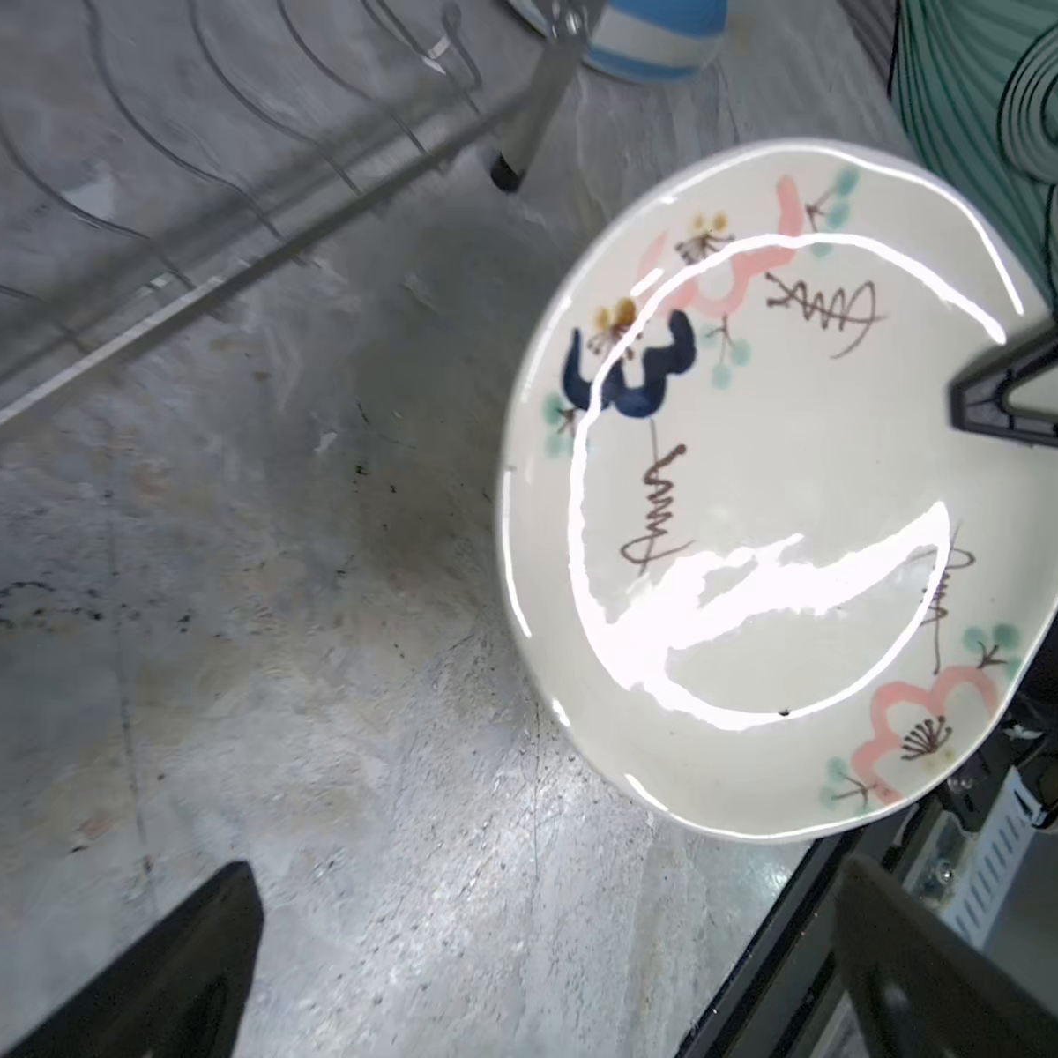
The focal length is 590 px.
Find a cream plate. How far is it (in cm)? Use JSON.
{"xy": [785, 563], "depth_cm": 19.4}
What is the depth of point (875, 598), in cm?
20.6
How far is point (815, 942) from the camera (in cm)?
29.7
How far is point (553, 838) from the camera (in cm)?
24.9
